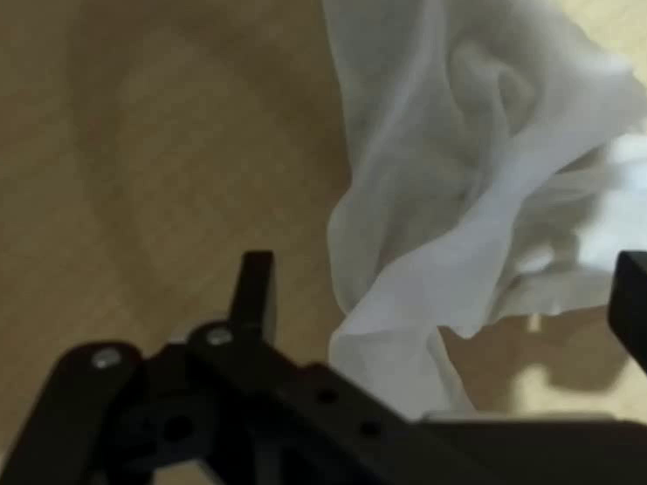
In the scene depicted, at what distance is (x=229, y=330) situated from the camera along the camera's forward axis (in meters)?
0.120

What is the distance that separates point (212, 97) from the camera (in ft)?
0.618

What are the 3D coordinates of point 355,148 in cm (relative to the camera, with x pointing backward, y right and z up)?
(-18.7, 0.9, 2.8)

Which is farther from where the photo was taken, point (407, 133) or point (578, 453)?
point (407, 133)

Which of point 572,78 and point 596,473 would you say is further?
point 572,78

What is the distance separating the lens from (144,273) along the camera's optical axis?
0.211 meters

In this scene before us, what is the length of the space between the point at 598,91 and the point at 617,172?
0.025 metres

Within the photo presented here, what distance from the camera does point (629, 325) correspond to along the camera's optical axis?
0.503ft

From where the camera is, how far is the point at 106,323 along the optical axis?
218mm

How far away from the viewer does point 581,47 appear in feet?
0.547

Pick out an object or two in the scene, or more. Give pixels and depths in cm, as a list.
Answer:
- crumpled napkin (429, 137): 18.1 cm

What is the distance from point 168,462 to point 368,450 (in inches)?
2.00

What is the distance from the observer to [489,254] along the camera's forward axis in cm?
18.3

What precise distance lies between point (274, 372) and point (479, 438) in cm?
3.2

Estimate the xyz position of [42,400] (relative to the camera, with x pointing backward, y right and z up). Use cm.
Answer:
(-9.9, -4.3, -2.4)

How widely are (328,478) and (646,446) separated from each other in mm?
45

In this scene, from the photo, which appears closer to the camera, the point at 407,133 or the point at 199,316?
the point at 407,133

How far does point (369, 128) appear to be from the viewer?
18.4cm
